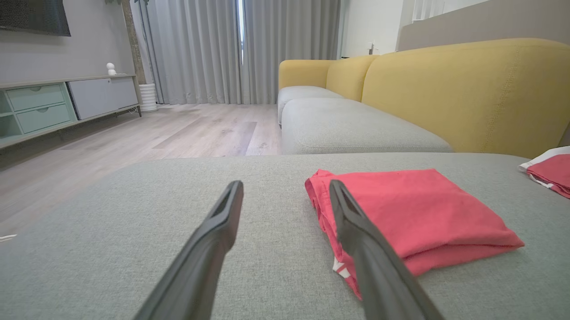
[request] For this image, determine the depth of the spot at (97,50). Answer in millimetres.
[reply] Depth: 2348mm.
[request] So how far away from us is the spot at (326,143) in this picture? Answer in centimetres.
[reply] Maybe 69.5cm.
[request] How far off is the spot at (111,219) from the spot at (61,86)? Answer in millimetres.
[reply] Around 2144mm, point to point.
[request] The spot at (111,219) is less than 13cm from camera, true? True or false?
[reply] False
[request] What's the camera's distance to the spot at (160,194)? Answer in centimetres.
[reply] The depth is 33.6cm.
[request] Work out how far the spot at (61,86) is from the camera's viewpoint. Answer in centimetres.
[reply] The camera is 160.6cm from the spot at (61,86).
